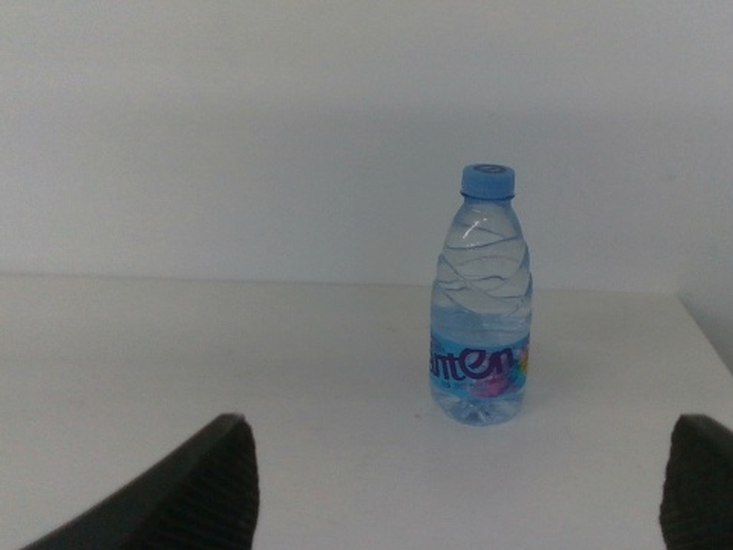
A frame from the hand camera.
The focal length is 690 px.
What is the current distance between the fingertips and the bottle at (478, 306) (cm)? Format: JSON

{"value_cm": 31.5}

